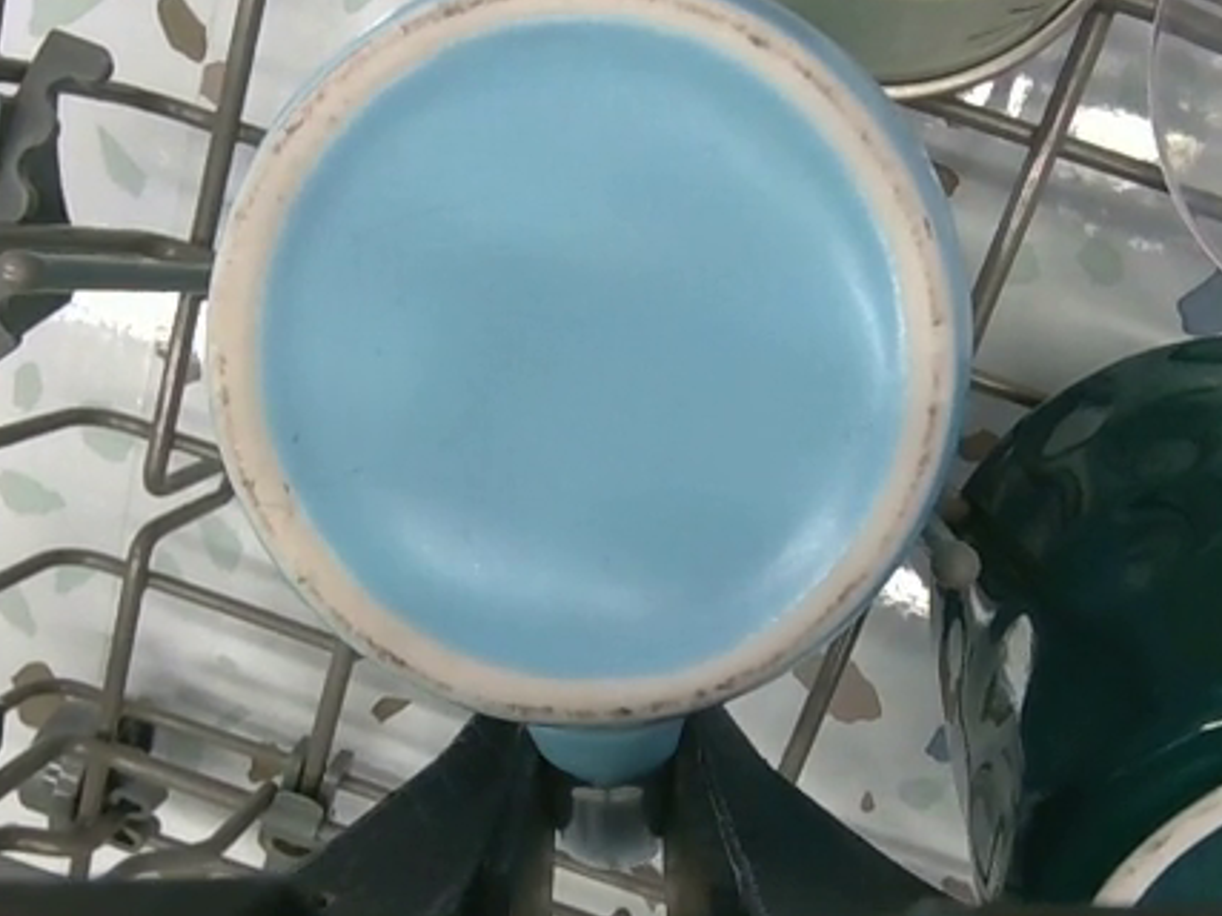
1. the depth at the light blue mug? (in mm) Number only.
85
2. How far is the dish rack at [4, 261] to the light blue mug at [588, 296]? (in mm) Number only.
116
3. Grasp planning: width of the light blue mug? (in mm) Number only.
58
4. Say the depth of the dish rack. (in mm) Number only.
159
